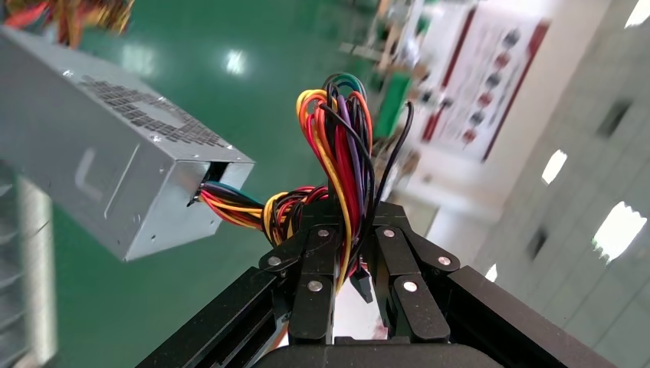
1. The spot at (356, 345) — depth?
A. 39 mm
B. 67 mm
B
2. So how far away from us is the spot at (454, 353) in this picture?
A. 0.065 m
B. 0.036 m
A
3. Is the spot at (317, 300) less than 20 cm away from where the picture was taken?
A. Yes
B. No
A
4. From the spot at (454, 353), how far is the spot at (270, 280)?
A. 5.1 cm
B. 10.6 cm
A
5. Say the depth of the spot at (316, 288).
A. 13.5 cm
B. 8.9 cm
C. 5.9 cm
B
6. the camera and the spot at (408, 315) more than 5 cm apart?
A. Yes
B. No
A
